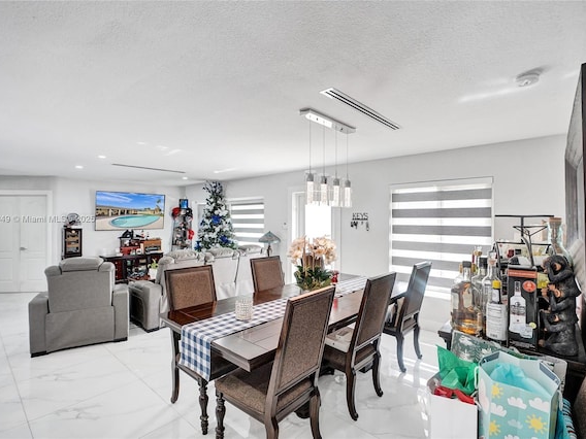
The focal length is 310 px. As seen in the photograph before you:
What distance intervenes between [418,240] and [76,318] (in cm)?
439

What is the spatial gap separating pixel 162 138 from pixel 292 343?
2.80 m

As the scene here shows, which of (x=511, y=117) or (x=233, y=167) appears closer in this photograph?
(x=511, y=117)

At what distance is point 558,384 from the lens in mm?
823

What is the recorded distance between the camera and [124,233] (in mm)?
7508

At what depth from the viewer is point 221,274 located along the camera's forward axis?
471 centimetres

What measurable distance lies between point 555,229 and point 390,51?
1.21 meters

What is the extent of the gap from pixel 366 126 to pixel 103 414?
10.8 ft

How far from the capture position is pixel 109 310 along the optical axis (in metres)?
3.65

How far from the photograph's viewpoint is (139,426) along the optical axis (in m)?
2.22

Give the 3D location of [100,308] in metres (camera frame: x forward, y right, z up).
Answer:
(3.60, -2.24, -1.04)

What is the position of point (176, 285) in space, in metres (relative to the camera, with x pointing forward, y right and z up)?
(2.56, -0.96, -0.55)

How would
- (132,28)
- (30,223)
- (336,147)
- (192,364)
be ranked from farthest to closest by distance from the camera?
(30,223) > (336,147) > (192,364) > (132,28)

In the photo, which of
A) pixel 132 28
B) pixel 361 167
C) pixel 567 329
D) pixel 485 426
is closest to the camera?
pixel 485 426

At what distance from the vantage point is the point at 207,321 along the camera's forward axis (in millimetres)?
2170

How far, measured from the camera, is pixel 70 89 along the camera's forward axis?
217 centimetres

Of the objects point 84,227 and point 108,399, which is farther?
point 84,227

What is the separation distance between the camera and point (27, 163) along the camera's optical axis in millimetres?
4946

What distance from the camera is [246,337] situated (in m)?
1.91

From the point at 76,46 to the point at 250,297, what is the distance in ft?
6.21

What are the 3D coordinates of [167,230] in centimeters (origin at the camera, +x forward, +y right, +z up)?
(834, -337, -29)

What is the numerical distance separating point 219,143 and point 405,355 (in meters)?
3.24

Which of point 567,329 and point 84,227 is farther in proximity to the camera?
point 84,227
